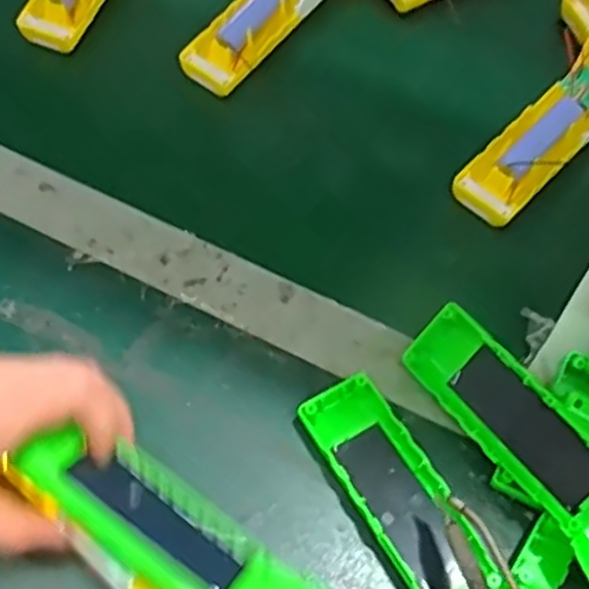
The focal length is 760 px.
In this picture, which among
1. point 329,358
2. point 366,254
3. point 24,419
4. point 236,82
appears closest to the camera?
point 24,419

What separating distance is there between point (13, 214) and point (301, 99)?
0.677ft

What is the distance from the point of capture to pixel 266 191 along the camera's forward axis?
0.551m

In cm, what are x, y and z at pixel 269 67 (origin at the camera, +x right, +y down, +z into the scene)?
(-1.8, -15.4, 53.6)

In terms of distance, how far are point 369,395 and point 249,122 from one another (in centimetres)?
23.5

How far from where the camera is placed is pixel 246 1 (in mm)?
527

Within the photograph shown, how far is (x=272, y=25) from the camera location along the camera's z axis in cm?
52.8

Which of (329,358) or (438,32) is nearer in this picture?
(329,358)

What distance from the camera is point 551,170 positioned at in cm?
48.2

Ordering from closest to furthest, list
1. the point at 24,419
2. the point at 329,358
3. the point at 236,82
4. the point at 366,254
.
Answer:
the point at 24,419, the point at 329,358, the point at 236,82, the point at 366,254

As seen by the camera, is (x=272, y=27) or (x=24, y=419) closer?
(x=24, y=419)

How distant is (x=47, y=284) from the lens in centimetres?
43.7

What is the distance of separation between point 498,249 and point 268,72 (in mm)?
207

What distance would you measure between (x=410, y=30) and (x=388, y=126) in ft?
0.225

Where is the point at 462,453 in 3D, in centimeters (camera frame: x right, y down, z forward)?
(8.9, 8.5, 40.1)

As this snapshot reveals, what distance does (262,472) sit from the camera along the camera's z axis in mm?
396

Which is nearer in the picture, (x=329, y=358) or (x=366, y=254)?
(x=329, y=358)

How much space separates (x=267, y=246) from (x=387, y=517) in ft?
0.825

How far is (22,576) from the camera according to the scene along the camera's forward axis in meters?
0.360

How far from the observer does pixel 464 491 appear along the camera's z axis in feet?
1.288

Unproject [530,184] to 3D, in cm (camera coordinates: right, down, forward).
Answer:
(14.3, -6.6, 47.9)

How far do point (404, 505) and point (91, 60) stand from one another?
40.8 cm

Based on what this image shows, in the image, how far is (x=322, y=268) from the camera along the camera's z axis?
57.9cm
